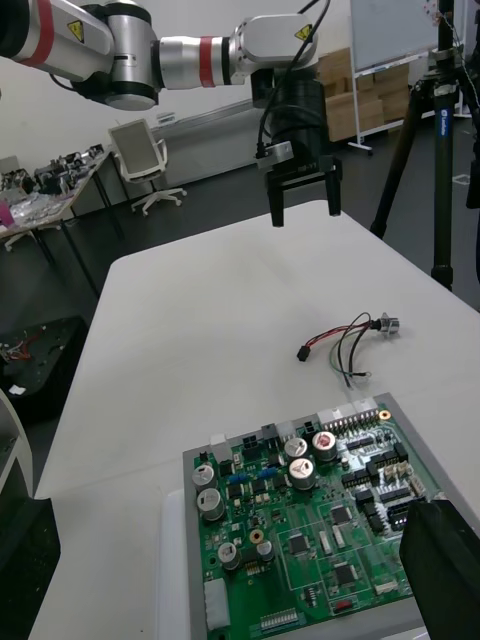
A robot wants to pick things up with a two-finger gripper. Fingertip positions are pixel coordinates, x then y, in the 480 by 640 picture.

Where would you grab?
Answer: [[282, 440], [317, 500]]

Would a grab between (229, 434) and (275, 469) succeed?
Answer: No

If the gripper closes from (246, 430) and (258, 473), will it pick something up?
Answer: Yes

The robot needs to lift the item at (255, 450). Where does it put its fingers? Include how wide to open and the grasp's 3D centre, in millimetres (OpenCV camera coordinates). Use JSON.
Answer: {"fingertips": [[249, 426], [256, 478]], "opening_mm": 52, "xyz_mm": [15, 108, 327]}

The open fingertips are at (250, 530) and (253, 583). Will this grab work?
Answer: Yes

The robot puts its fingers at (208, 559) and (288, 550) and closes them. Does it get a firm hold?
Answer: Yes

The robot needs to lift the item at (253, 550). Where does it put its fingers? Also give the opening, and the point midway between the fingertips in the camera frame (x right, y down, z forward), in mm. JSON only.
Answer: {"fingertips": [[238, 603], [244, 517]], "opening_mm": 54, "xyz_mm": [5, 158, 261]}

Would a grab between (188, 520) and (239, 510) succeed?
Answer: Yes

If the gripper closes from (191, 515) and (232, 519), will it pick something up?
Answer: Yes

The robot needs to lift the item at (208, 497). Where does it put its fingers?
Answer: [[177, 517], [250, 501]]

